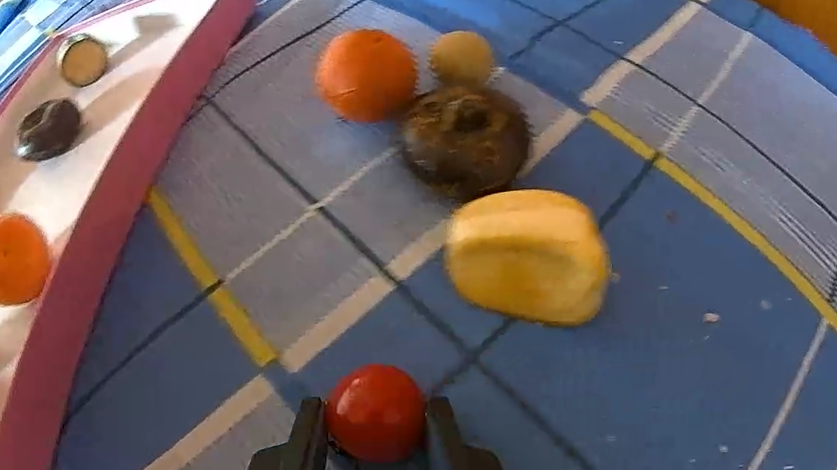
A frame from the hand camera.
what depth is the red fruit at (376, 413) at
0.111 m
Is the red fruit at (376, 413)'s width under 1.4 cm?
no
